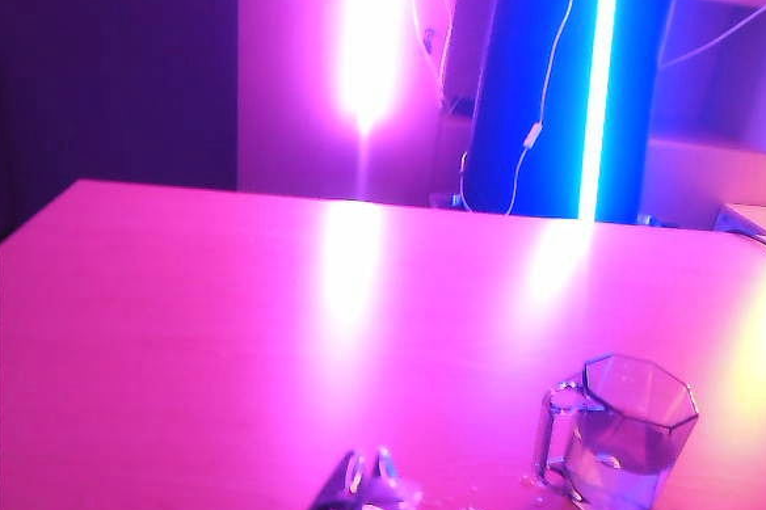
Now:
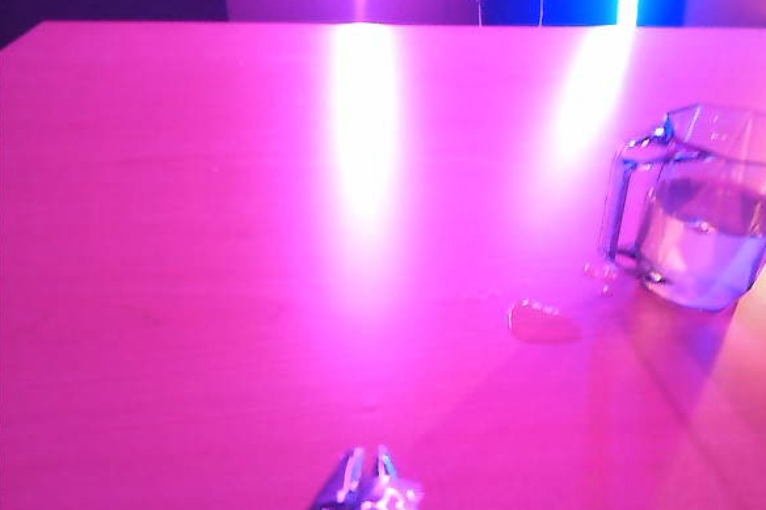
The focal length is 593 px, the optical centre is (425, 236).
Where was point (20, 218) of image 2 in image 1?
[54, 395]
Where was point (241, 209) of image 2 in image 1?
[242, 397]
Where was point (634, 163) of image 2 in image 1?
[557, 408]
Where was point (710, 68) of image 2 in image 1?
[649, 273]
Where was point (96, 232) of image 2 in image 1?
[118, 414]
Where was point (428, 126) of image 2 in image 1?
[405, 318]
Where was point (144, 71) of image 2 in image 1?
[165, 243]
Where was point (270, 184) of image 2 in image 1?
[267, 372]
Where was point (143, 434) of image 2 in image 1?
out of view
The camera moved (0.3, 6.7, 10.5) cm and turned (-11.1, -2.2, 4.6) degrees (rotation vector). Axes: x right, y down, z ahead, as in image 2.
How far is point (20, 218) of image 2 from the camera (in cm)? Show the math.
Same point in image 1: (54, 395)
Lens distortion: small
Without the rotation = (54, 395) rotated by (11.1, 2.2, -4.6) degrees = (106, 301)
Shift in x = 106 - 20 = 86 px
Pixels from centre = 106 - 425 = -319 px
Depth = (focal length * move right - pixels from centre * move ahead) / shift = (593 * 0.3 - (-319) * 10.5) / 86 = (177.9 - (-3349.5)) / 86 = 3527.4 / 86 = 41.0 cm
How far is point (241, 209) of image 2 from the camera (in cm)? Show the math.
Same point in image 1: (242, 397)
Lens distortion: small
Without the rotation = (242, 397) rotated by (11.1, 2.2, -4.6) degrees = (281, 290)
Shift in y = 290 - 209 = 81 px
Pixels from centre = 290 - 236 = 54 px
Depth = (focal length * move down - pixels from centre * move ahead) / shift = (593 * 6.7 - 54 * 10.5) / 81 = (3973.1 - 567) / 81 = 3406.1 / 81 = 42.1 cm
